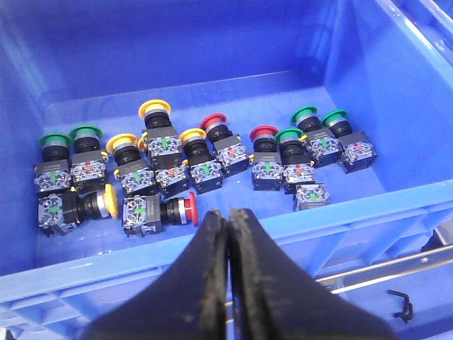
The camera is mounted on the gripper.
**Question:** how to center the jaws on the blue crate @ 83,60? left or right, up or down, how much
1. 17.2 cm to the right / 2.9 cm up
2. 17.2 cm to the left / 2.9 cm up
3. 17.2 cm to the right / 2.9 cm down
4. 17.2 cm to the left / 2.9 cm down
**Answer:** 2

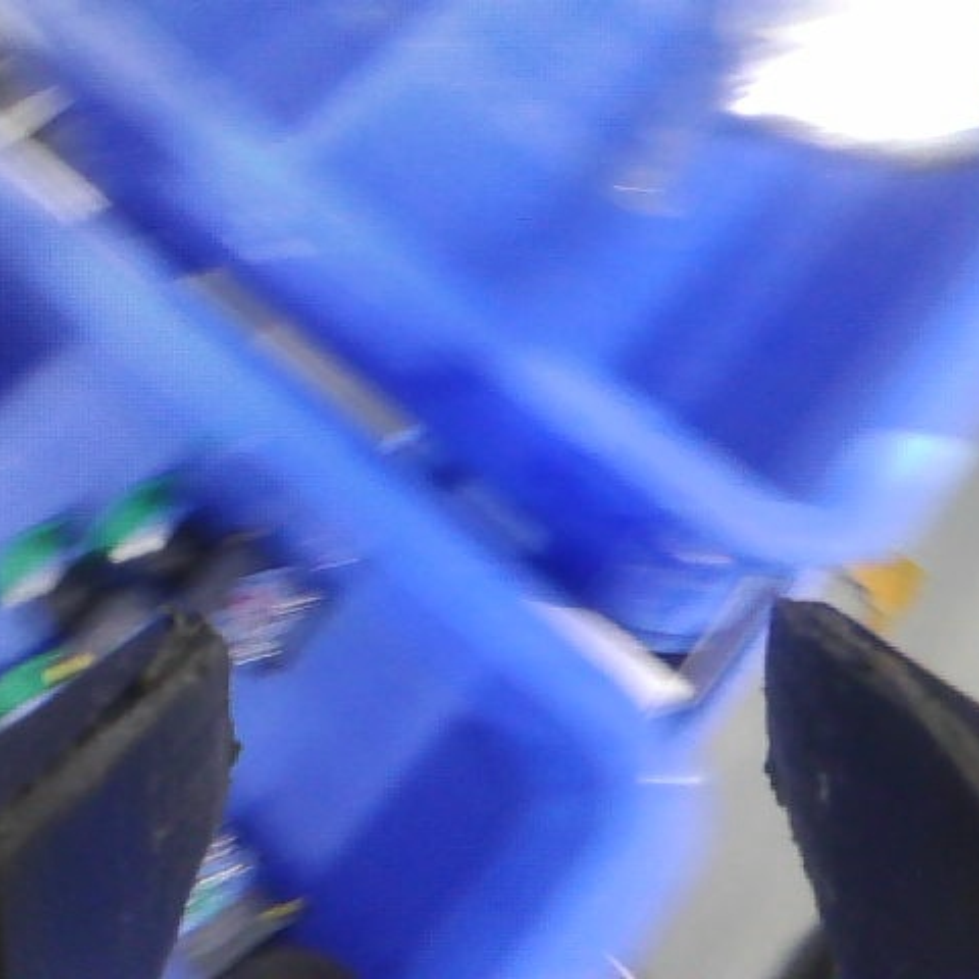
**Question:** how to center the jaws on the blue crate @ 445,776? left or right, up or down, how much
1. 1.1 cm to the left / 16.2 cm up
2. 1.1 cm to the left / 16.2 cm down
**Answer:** 2

